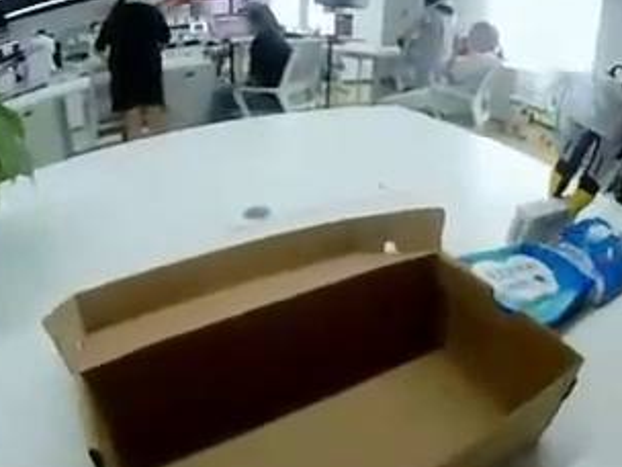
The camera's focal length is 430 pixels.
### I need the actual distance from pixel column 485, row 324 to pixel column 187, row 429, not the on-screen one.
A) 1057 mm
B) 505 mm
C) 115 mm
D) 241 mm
D

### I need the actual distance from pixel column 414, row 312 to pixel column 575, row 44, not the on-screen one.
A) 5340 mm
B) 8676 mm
A

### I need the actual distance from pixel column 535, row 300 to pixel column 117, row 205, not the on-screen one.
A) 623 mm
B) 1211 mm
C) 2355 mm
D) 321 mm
A

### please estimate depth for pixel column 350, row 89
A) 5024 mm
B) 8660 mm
A

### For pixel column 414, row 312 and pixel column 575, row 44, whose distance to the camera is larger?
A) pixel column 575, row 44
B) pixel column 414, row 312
A

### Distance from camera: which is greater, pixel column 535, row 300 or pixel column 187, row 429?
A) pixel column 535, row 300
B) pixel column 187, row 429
A

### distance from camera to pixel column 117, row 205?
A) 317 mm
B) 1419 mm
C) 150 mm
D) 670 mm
D

